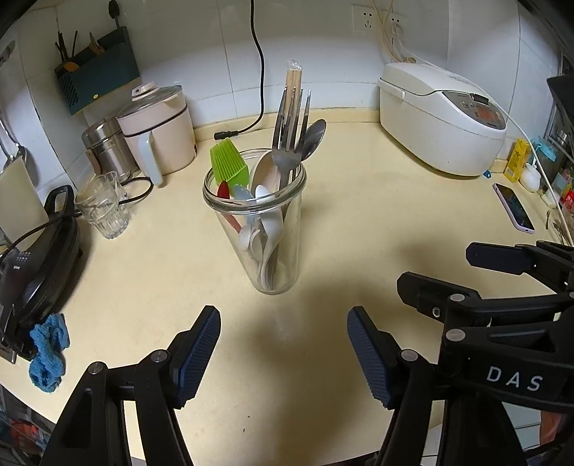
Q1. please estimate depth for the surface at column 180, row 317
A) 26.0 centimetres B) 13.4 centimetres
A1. A

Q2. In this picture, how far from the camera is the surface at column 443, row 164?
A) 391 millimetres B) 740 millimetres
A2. A

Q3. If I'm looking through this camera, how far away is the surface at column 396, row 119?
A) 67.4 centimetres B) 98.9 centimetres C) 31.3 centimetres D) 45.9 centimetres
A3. D

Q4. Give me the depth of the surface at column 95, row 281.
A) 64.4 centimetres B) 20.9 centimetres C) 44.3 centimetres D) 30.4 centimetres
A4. D

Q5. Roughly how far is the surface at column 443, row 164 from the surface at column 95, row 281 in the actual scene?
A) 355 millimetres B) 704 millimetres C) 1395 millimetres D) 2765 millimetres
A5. B

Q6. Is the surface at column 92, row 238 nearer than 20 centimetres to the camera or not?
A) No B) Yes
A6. A

